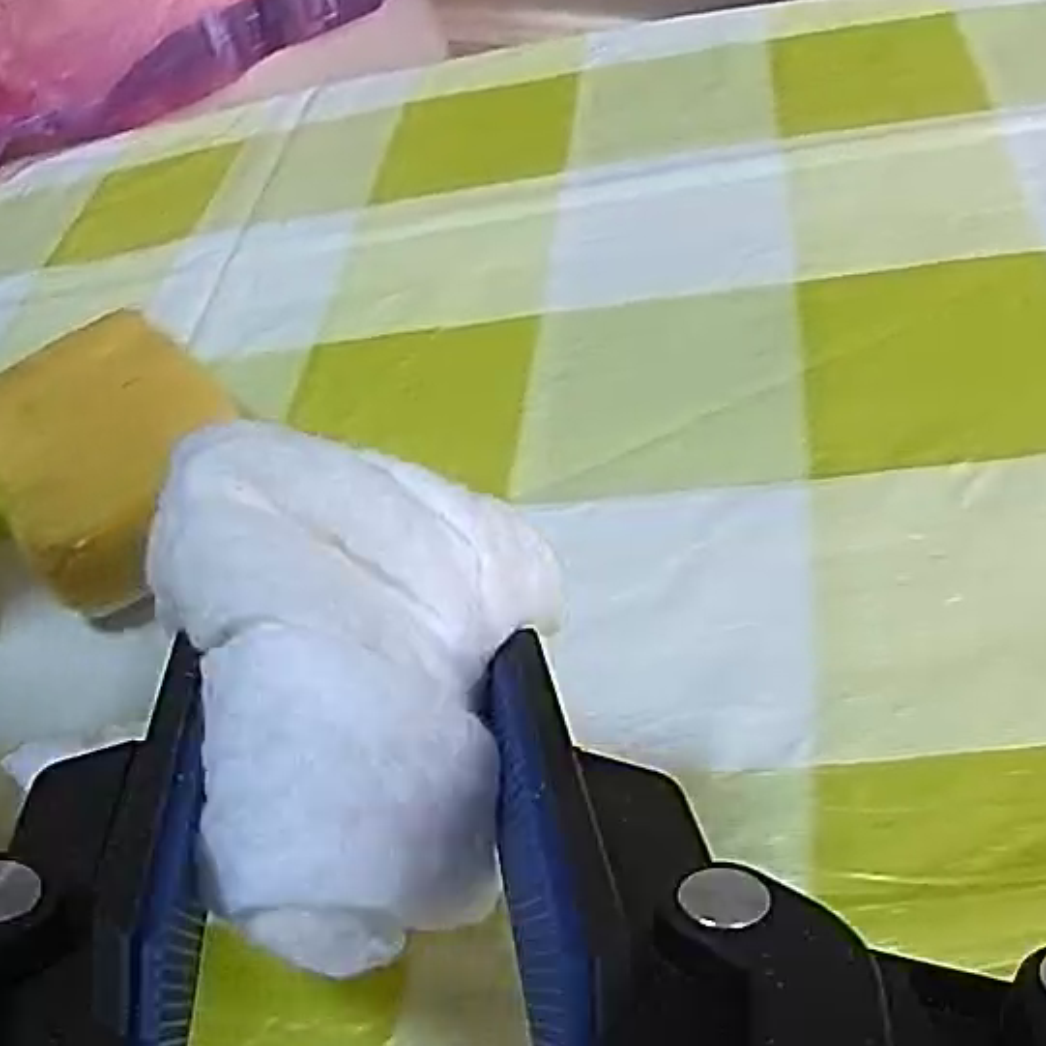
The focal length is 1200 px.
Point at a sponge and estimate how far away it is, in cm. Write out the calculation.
Pixel: (78, 463)
Endpoints: (7, 538), (197, 362)
Size in the image = √((197 - 7)² + (538 - 362)²) = 259 px
True size ≈ 5.2 cm
Depth = focal length × true size / size in the image = 1200 × 5.2 / 259 = 24.1 cm
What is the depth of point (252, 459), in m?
0.12
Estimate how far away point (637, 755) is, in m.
0.17
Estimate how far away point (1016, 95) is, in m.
0.26
